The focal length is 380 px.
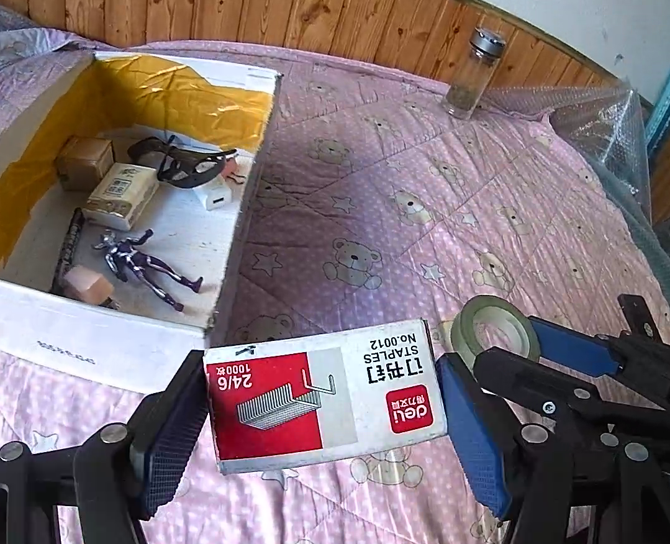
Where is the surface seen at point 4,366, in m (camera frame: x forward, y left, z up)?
(0.220, 0.273, -0.082)

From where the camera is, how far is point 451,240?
444 mm

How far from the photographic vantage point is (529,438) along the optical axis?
71 mm

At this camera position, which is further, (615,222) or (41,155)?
(615,222)

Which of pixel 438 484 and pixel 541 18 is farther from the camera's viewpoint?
pixel 541 18

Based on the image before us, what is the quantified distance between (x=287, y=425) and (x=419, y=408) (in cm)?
3.7

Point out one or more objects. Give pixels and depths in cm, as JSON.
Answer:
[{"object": "metal lid", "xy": [488, 43], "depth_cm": 56.2}, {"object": "white cardboard box", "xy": [75, 340], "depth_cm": 19.1}]

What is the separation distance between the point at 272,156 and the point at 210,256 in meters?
0.175

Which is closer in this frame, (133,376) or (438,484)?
(133,376)

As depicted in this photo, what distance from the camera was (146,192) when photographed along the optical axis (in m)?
0.348

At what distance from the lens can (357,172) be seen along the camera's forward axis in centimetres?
47.8

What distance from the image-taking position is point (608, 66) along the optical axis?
68.7 centimetres

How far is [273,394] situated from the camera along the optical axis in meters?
0.100

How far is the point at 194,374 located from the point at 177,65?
374 mm

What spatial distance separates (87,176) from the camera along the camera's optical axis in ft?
1.071

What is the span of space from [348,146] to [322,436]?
0.467m

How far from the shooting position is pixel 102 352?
20.0 centimetres

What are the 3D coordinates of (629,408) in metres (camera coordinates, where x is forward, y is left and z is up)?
(0.095, -0.100, -0.047)
